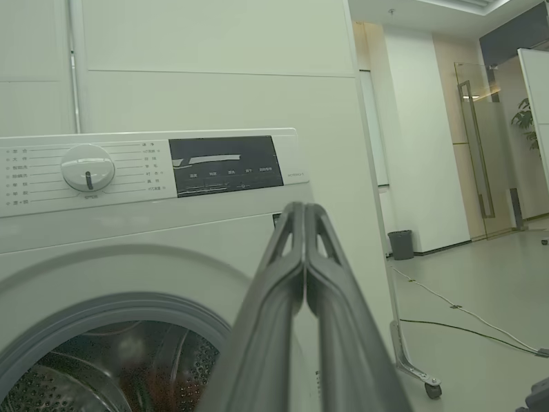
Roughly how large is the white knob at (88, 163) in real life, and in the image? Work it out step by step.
Physical size ≈ 5.3 cm
Edges: (88, 144), (88, 191)
Size in the image = 191 − 144 = 47 px
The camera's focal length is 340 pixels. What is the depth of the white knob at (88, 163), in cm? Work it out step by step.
Depth = focal length × physical size ÷ size in the image = 340 × 5.3 ÷ 47 = 38.3 cm
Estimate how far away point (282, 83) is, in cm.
88.9
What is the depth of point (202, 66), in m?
0.80
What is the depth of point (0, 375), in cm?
33.1
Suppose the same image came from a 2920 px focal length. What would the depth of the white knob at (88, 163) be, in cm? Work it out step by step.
Depth = focal length × physical size ÷ size in the image = 2920 × 5.3 ÷ 47 = 329.3 cm
